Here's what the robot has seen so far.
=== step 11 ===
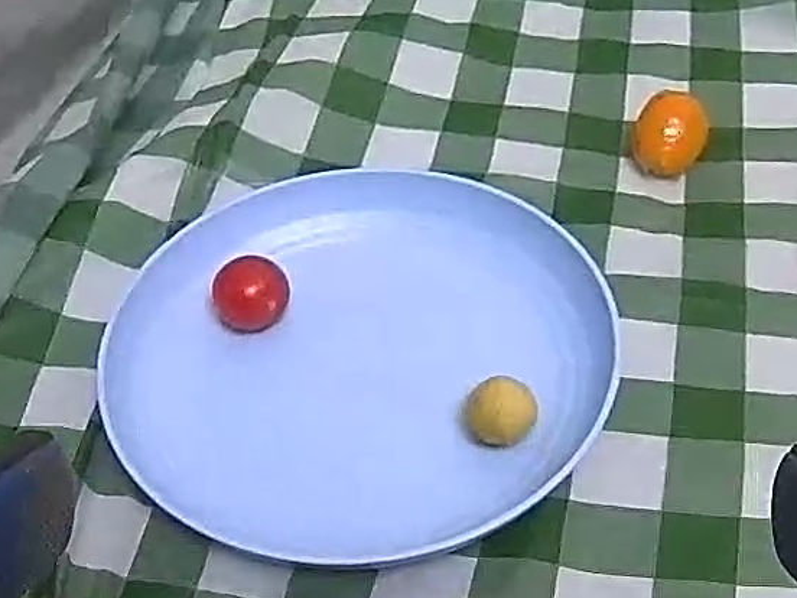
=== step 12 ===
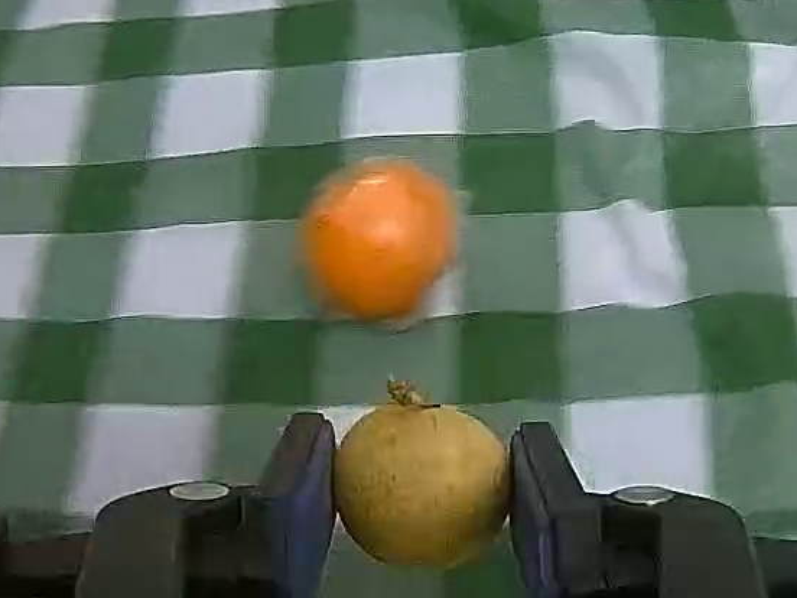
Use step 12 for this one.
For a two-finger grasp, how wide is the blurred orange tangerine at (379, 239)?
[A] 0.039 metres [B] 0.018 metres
A
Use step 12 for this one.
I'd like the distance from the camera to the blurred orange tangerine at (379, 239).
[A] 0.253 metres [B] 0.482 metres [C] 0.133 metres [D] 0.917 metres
A
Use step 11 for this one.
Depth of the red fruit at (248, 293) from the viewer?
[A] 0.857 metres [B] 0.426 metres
B
